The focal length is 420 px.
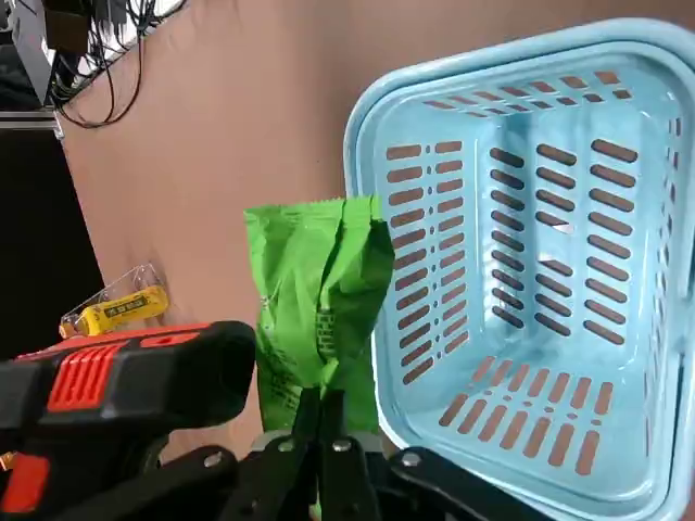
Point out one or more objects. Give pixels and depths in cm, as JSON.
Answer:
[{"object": "green snack", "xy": [320, 299], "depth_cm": 13.7}, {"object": "blue basket", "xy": [565, 262], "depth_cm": 41.9}]

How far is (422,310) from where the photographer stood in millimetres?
411

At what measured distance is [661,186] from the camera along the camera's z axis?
35.1 cm

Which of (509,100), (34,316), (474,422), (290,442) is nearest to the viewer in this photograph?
(290,442)

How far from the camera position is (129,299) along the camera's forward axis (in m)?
0.949

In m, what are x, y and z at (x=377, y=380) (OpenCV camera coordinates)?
(0.025, 0.105, 0.373)

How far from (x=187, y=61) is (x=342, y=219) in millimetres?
721

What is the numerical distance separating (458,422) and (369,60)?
413 mm

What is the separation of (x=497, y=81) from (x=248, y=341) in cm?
21.9

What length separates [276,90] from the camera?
0.608m

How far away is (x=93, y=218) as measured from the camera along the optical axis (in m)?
1.160

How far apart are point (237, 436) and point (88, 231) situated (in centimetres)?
74.8

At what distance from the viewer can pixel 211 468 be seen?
99 mm

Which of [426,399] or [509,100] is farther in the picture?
[426,399]

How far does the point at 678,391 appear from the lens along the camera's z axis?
0.235m

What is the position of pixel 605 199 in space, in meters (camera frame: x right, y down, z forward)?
(0.235, -0.058, 0.383)

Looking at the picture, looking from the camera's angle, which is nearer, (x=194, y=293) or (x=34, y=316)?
(x=194, y=293)

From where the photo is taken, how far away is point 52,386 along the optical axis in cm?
15.7
